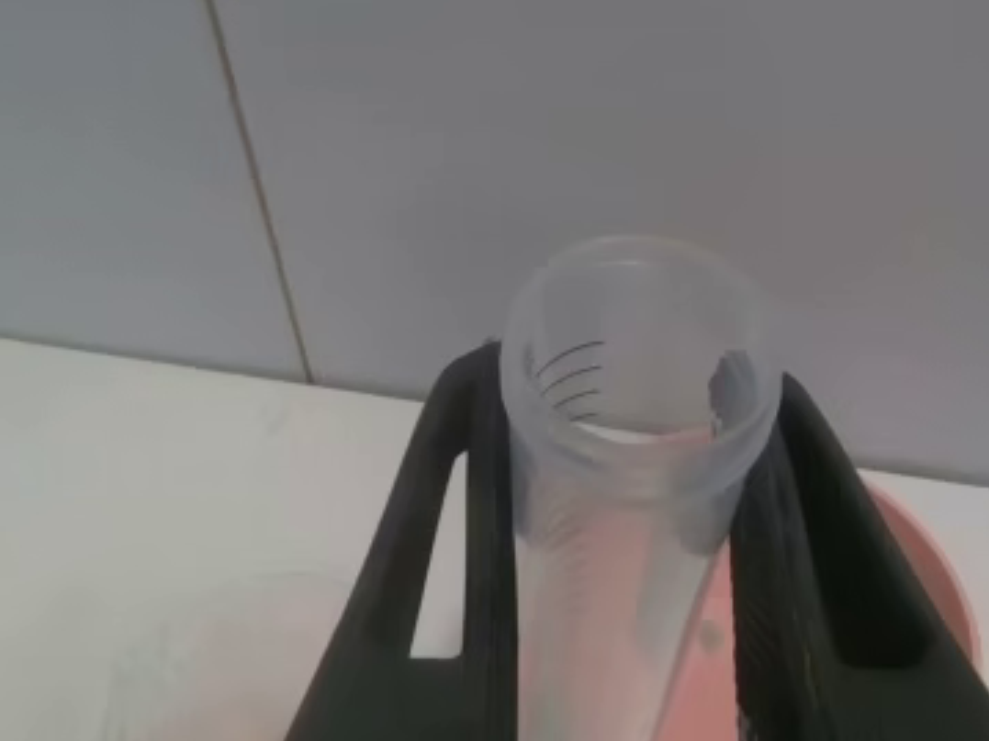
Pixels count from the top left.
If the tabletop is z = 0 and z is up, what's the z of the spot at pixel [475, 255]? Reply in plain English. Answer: It's 9.5 cm up.
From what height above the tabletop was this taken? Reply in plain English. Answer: The camera is at 32.5 cm.
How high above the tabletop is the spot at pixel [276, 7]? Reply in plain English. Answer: It's 19.4 cm up.
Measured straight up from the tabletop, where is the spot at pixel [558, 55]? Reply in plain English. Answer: Its height is 18.5 cm.
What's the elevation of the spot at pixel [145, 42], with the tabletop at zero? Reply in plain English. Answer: It's 17.6 cm up.
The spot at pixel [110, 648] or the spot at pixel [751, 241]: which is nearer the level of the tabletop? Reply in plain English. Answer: The spot at pixel [110, 648] is lower.
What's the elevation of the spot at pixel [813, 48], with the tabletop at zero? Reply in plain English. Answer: Its height is 19.6 cm.
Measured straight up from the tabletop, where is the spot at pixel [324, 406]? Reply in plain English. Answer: Its height is 0.0 cm.
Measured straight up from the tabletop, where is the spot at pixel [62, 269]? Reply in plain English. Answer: Its height is 5.5 cm.
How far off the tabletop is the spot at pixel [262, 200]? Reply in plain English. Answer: It's 10.9 cm up.
